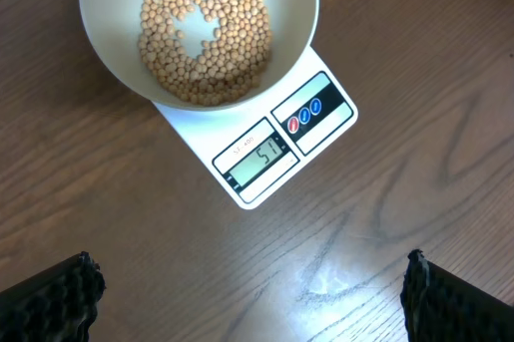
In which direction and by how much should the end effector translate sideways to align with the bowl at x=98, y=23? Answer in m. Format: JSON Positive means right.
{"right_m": -0.112}
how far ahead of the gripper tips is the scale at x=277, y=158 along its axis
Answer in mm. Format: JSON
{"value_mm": 212}
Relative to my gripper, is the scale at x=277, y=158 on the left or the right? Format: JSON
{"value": "right"}
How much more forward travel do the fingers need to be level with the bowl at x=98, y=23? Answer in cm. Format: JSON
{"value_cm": 18.0}
